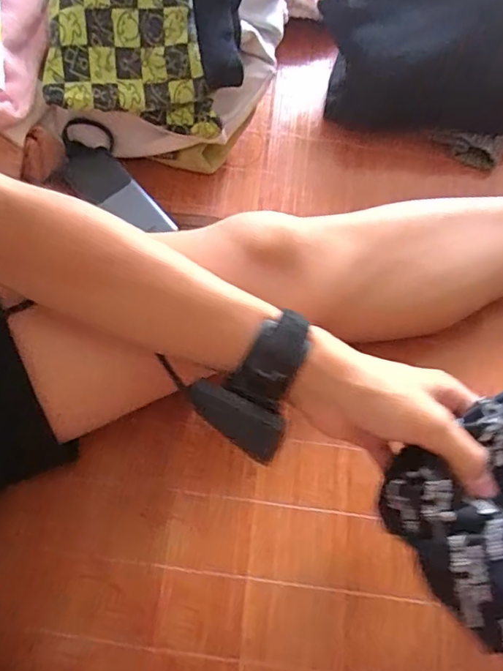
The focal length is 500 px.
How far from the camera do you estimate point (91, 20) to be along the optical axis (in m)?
0.473

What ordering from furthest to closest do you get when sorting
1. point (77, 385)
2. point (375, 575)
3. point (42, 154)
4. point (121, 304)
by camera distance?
point (42, 154), point (375, 575), point (77, 385), point (121, 304)

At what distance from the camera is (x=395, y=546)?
42.7 cm

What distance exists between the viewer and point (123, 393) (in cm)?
39.8

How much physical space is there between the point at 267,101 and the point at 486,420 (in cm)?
47.8

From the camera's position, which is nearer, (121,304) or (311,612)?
(121,304)

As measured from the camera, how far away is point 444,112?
0.639m

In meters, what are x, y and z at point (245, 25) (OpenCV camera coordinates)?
(-0.008, -0.312, 0.522)

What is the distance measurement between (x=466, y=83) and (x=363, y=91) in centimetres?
11.8

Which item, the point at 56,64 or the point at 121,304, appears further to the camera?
the point at 56,64

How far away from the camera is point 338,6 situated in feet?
1.838

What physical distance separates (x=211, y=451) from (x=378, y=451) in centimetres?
14.4

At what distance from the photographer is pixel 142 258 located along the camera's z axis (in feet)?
1.052

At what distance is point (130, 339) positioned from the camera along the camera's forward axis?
1.154 ft

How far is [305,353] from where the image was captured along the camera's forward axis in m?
0.327

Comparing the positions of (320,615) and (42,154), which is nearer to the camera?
(320,615)

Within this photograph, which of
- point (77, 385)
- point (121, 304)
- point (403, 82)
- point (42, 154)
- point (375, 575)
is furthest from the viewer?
point (403, 82)

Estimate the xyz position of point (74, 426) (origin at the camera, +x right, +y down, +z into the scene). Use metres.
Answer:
(-0.144, 0.075, 0.400)

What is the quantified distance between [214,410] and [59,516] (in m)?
0.199

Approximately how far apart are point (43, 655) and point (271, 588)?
186 mm

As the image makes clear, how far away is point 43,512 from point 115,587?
9.3cm

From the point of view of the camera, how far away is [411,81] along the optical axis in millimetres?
592

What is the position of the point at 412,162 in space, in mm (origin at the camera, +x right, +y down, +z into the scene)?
(196, -210, 635)
